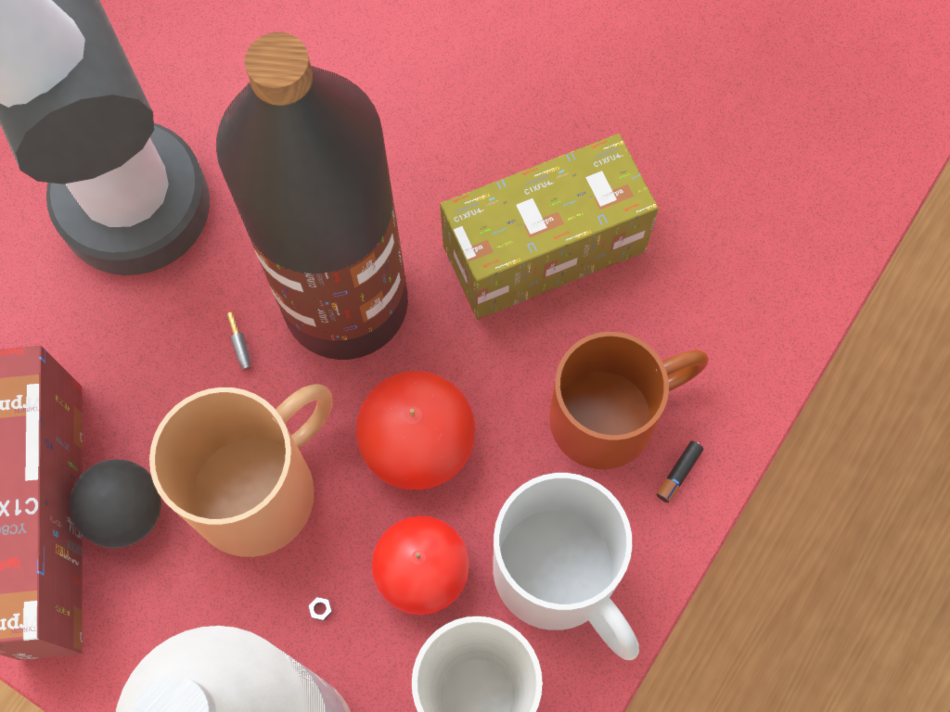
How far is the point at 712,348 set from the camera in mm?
883

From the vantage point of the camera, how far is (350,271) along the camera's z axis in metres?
0.743

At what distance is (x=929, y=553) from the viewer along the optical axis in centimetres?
155.2

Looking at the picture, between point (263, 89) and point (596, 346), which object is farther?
point (596, 346)

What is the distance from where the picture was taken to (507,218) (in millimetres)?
836

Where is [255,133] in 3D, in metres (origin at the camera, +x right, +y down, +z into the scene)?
(-0.108, -0.110, 0.634)

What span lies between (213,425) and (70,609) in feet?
0.473

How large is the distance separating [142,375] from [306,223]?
26.4cm

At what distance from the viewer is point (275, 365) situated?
88.1cm

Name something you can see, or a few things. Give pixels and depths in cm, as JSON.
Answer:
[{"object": "mug", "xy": [238, 466], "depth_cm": 85.4}]

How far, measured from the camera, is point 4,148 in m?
0.936

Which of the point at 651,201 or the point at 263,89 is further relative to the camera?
the point at 651,201

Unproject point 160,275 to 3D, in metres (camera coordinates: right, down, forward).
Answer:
(-0.221, -0.056, 0.903)

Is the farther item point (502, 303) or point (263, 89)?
point (502, 303)

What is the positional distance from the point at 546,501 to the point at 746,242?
246mm

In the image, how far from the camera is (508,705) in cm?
80.3

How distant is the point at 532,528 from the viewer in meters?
0.839

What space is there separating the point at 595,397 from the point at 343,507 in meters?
0.184
